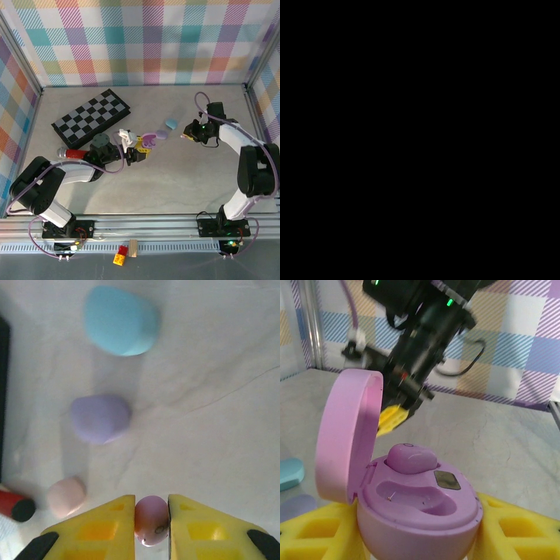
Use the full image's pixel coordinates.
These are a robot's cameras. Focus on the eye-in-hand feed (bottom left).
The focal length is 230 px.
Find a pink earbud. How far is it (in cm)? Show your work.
Pixel: (151, 520)
Opposite edges: (152, 495), (152, 545)
Size in pixels = 545 - 495 = 50 px
Real size ≈ 1.9 cm
Distance = focal length * real size / size in pixels = 230 * 1.9 / 50 = 8.7 cm
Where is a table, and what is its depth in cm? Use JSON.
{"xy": [244, 426], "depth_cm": 13.7}
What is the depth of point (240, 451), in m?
0.14
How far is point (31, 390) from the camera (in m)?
0.31
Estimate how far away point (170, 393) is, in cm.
16.6
